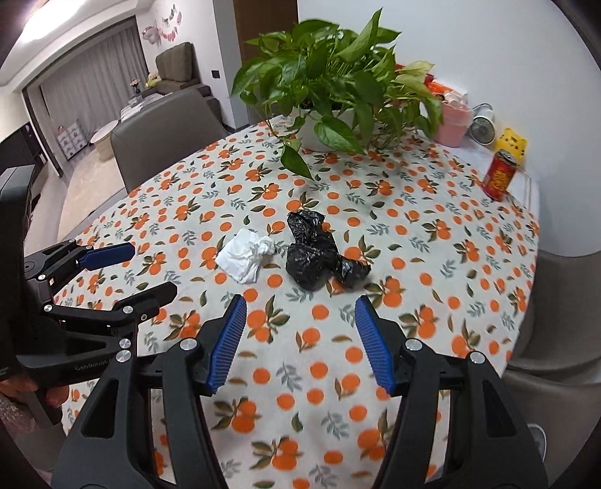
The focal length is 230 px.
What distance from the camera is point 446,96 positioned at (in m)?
0.46

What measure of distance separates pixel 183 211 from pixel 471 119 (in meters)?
0.76

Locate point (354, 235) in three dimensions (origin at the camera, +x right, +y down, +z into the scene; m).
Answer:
(0.083, -0.010, 0.348)

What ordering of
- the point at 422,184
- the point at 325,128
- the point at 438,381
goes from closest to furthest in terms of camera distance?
the point at 438,381
the point at 325,128
the point at 422,184

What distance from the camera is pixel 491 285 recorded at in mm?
270

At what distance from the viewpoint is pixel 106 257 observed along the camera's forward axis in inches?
6.07

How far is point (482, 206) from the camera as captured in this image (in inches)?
14.81

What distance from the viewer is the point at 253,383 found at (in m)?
0.23

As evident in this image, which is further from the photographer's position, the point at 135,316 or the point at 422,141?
the point at 422,141

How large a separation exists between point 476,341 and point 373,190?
12.30 inches

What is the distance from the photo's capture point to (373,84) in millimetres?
285

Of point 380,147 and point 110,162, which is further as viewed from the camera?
point 110,162

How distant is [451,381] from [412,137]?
0.65 metres

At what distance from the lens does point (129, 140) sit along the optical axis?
0.56 m

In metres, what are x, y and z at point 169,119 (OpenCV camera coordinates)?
(-0.456, -0.428, 0.632)

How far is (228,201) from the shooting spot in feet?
1.35

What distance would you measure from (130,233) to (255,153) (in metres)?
0.33

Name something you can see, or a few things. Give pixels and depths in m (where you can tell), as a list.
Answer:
- pink tub (455, 122): 0.460 m
- yellow toy (511, 145)
- small white fan (483, 130): 0.518 m
- red can (500, 175)
